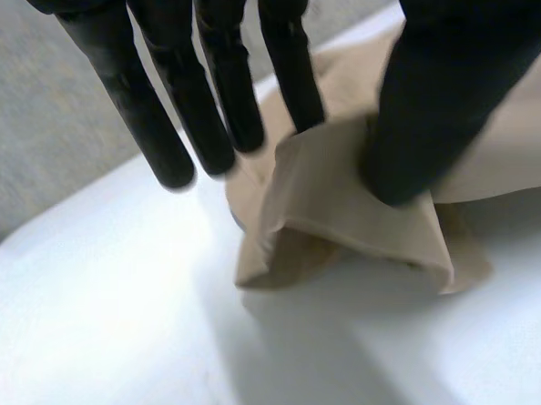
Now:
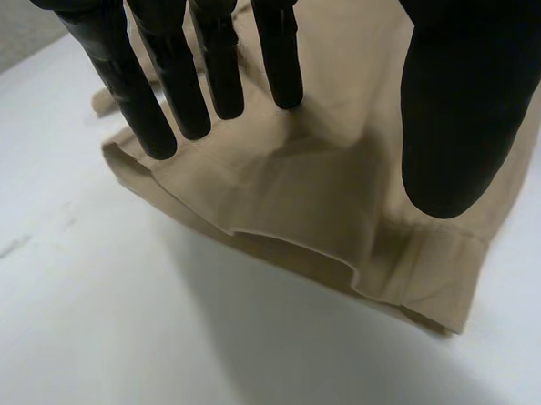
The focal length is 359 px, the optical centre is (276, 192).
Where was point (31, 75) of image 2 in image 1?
[150, 170]
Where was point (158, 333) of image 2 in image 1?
out of view
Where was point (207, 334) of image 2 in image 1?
out of view
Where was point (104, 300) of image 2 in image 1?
out of view
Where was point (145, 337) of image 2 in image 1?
out of view
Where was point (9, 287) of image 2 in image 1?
out of view
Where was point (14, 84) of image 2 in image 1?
[134, 178]
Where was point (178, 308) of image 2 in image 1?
out of view
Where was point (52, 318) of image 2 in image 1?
out of view
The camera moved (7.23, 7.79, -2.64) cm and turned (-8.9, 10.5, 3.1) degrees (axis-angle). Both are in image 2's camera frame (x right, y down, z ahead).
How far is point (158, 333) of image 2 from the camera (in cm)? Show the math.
Same point in image 1: out of view, so can't triangulate
Estimated depth ≈ 25.8 cm
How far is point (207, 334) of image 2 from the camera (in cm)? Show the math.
Same point in image 1: out of view, so can't triangulate
Estimated depth ≈ 25.2 cm
